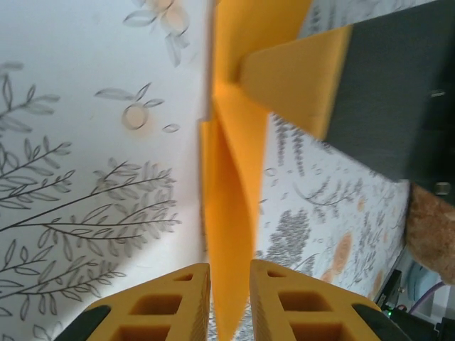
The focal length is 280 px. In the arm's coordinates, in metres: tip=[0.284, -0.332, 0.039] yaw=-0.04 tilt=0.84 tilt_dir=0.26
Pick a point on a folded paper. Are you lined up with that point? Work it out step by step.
Folded paper: pixel (231, 192)
Where the gripper would land if lowered straight down: (176, 246)
Gap right in the picture ≈ 0.028 m
Gap up in the picture ≈ 0.017 m
Picture right, in the arm's axes = (cos(yaw), sin(yaw)) = (cos(-0.04), sin(-0.04)) = (0.999, -0.040)
Picture up, in the arm's axes = (-sin(yaw), cos(yaw)) = (0.040, 0.999)
Move = gap right · picture right + gap up · picture up = 0.028 · (0.999, -0.040) + 0.017 · (0.040, 0.999) = (0.029, 0.016) m
Goal = tip + move = (0.284, -0.332) + (0.029, 0.016) = (0.313, -0.316) m
Length of the move = √(0.029² + 0.016²) = 0.033 m
Lined up (within 0.02 m)? 0.033 ≥ 0.02, so no
